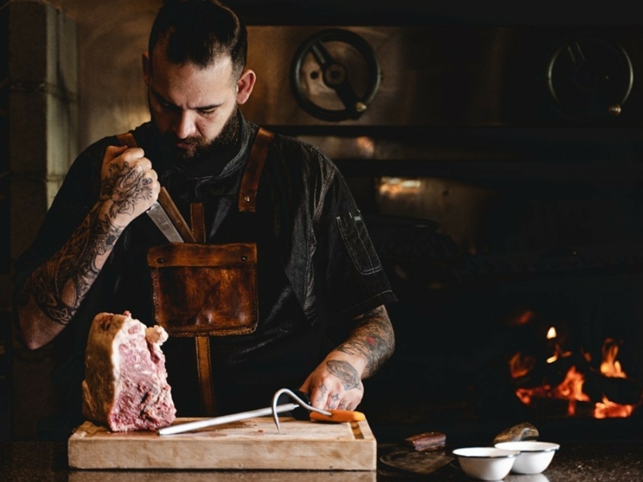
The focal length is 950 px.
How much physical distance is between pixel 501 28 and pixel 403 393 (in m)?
1.38

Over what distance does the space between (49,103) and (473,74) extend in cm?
158

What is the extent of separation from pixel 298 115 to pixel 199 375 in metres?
1.39

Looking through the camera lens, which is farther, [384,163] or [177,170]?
[384,163]

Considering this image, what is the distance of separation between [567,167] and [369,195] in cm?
76

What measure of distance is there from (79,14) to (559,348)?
2282 millimetres

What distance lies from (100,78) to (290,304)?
1.79 meters

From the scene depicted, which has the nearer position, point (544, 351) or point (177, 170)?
point (177, 170)

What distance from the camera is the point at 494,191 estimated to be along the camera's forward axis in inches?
139

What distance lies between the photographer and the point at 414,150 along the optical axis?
353 cm

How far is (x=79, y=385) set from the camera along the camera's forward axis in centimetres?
232

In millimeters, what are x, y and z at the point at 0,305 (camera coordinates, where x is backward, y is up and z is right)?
(-3791, -255, -1272)

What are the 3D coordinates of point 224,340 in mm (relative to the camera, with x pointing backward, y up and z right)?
(-2286, -239, -234)

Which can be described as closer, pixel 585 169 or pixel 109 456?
pixel 109 456

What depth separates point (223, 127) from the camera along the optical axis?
7.46 feet

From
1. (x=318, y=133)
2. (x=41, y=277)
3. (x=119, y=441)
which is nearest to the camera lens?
(x=119, y=441)

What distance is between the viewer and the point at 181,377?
2.27 m

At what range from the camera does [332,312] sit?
2.40m

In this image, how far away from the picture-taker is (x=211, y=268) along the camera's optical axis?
230 centimetres

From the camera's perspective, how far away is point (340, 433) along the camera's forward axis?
183 cm

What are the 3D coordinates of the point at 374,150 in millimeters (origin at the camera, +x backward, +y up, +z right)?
(-3518, 338, 196)

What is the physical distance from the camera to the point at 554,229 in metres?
3.55

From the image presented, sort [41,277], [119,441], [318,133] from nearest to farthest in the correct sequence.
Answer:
1. [119,441]
2. [41,277]
3. [318,133]
